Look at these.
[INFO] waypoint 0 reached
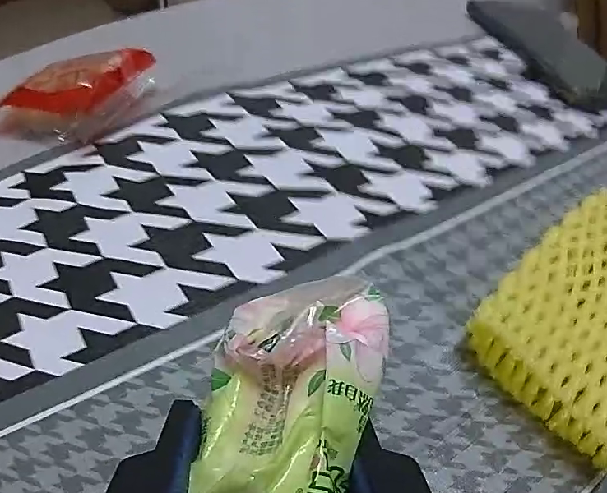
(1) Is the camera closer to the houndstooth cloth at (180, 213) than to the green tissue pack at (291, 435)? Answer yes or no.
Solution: no
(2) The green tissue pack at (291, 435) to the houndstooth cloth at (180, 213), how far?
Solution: roughly 12 cm
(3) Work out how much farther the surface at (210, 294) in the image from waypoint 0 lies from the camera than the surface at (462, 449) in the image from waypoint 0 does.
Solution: roughly 3 cm
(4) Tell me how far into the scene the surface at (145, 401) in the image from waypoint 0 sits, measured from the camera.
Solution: roughly 13 cm
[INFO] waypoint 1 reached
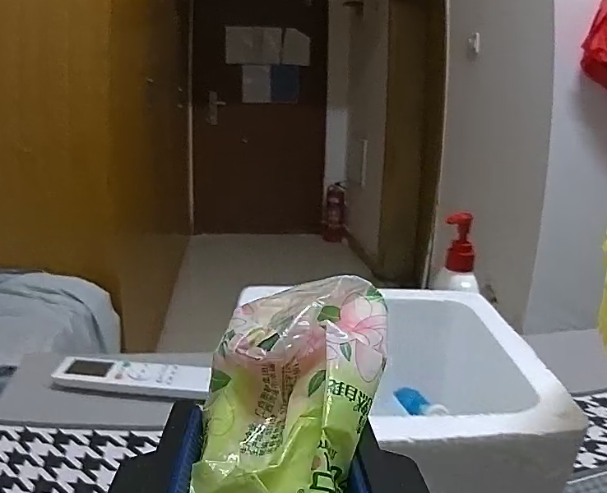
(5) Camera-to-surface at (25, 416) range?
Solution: roughly 43 cm
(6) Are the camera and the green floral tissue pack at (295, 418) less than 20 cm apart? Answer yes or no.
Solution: yes
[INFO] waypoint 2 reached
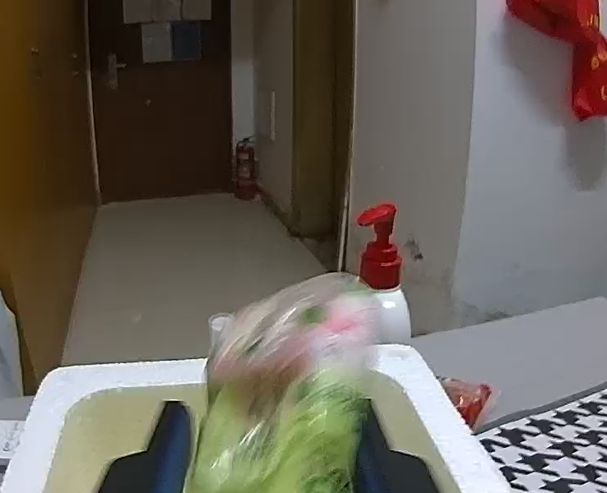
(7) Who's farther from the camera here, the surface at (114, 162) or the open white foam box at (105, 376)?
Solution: the surface at (114, 162)
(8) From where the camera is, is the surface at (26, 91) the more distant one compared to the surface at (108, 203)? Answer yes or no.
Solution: no
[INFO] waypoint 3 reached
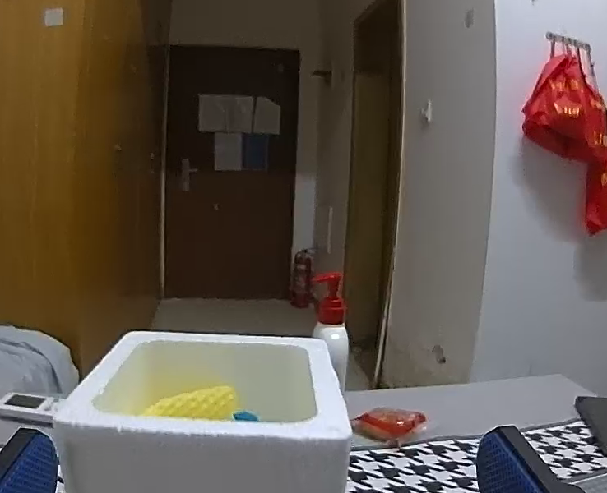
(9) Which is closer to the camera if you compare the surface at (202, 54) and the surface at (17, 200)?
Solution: the surface at (17, 200)
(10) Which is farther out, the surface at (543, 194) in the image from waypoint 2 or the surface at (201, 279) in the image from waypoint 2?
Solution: the surface at (201, 279) in the image from waypoint 2
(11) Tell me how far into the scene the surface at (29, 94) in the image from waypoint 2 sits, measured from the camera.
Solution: roughly 152 cm
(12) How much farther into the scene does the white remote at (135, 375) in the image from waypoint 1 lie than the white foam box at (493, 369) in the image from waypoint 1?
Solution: roughly 22 cm
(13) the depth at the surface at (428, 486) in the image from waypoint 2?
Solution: roughly 8 cm
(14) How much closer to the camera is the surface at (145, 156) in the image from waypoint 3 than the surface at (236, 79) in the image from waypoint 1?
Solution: 78 cm
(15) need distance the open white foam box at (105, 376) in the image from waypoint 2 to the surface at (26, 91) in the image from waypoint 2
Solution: roughly 163 cm
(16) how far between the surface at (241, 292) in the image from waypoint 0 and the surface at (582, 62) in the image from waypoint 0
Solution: roughly 30 cm
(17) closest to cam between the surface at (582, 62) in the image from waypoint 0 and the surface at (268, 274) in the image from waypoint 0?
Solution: the surface at (268, 274) in the image from waypoint 0
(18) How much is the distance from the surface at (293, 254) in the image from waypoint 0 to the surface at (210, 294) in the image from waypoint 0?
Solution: roughly 3 cm
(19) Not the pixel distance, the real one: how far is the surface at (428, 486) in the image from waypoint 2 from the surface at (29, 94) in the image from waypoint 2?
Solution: roughly 182 cm
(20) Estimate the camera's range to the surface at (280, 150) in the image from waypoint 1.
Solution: roughly 390 cm
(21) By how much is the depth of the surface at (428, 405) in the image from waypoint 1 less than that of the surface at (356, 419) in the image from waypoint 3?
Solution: 30 cm
